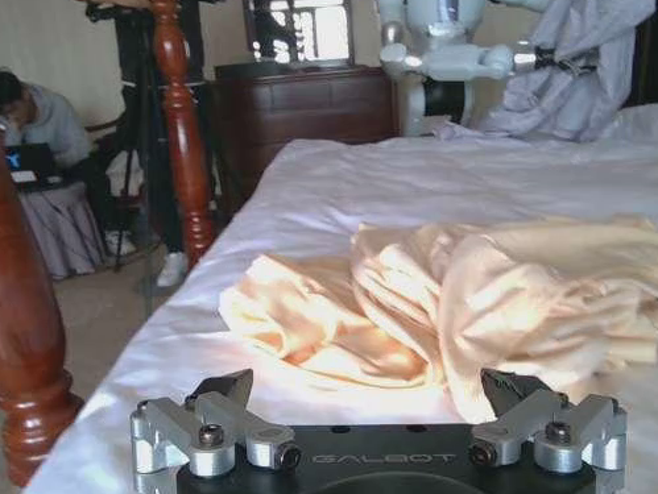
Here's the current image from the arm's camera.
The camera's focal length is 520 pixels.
> Give me the depth of the clothes at 483,294.
A. 76.8 cm B. 42.5 cm
B. 42.5 cm
> From this vantage point, how far off is the surface at 319,169?
A. 134.3 cm B. 69.7 cm
A. 134.3 cm
> Taking 160 cm as the threshold, is the surface at 260,24 beyond it from the camera?
A. Yes B. No
A. Yes
> Find the depth of the surface at 273,148.
A. 195.9 cm B. 328.9 cm
B. 328.9 cm
> is the surface at 293,237 further away than 50 cm from cam
A. No B. Yes
B. Yes
> How far off is the surface at 542,148 from whoever took this picture?
A. 144.7 cm B. 72.3 cm C. 102.3 cm
A. 144.7 cm
> the depth at the surface at 273,275?
A. 45.1 cm B. 211.3 cm C. 97.6 cm
A. 45.1 cm
> Based on this photo, what's the distance between the clothes at 483,294 and the surface at 259,295?
A. 18.5 cm B. 10.0 cm
A. 18.5 cm
